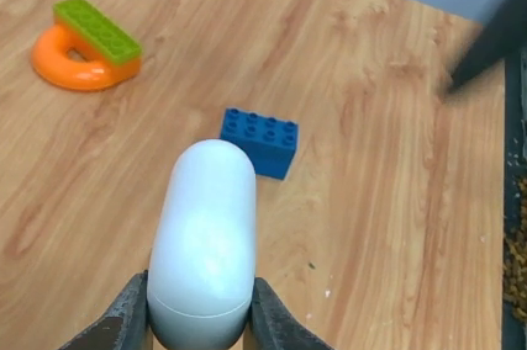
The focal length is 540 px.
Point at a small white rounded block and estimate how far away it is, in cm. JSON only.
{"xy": [201, 264], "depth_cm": 11.6}
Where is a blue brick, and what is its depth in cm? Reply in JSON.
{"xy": [263, 134], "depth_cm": 43.8}
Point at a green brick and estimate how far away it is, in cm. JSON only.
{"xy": [78, 14], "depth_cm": 50.5}
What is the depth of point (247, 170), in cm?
14.5
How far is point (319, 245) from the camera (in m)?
0.431
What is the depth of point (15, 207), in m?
0.404
